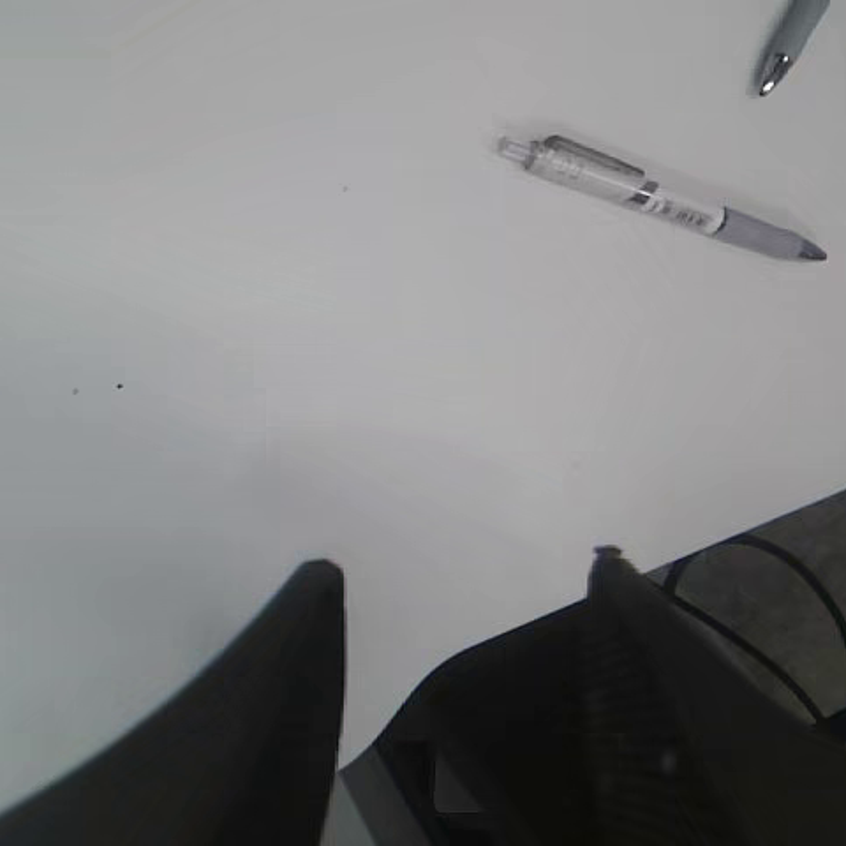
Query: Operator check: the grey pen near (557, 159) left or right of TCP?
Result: Right.
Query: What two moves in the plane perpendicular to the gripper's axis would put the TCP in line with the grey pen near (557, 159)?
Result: Right by 35 mm and up by 39 mm.
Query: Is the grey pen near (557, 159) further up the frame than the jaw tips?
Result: Yes.
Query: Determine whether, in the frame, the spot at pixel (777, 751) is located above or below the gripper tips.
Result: Below.
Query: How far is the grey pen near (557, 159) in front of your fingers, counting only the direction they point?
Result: 221 mm.
